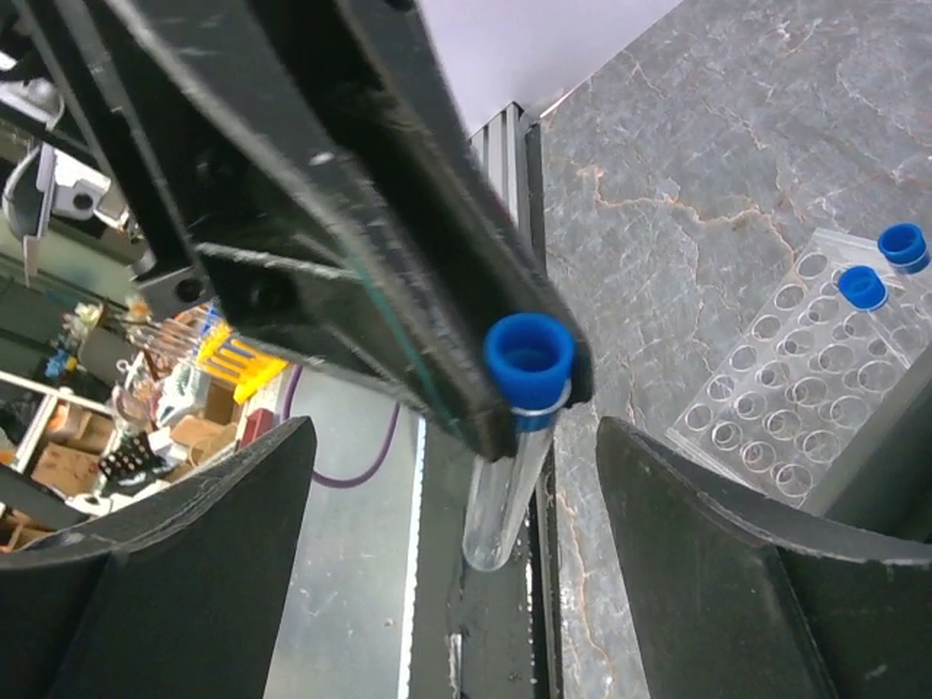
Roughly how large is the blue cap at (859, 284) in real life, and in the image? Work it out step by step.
True size ~ 1.8 cm
Opposite edges: (849, 268), (875, 308)
Apparent size = sqrt((875 - 849)**2 + (308 - 268)**2) = 48 px
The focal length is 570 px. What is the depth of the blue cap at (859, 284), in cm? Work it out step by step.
Distance from the camera = focal length * true size / apparent size = 570 * 1.8 / 48 = 21.4 cm
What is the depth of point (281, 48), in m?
0.099
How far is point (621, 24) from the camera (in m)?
0.599
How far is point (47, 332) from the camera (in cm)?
315.8
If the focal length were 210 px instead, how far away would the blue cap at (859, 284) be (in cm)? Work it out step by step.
Distance from the camera = focal length * true size / apparent size = 210 * 1.8 / 48 = 7.9 cm
